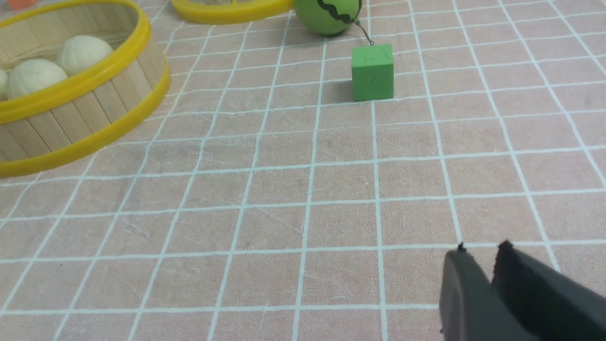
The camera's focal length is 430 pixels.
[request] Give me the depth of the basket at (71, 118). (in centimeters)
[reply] 35.7
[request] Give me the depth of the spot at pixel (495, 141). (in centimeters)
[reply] 31.2
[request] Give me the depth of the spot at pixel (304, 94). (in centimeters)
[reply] 39.4
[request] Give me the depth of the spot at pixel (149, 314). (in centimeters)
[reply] 25.6
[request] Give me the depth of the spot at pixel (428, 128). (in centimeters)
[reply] 33.5
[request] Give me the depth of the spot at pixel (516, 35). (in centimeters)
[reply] 41.0
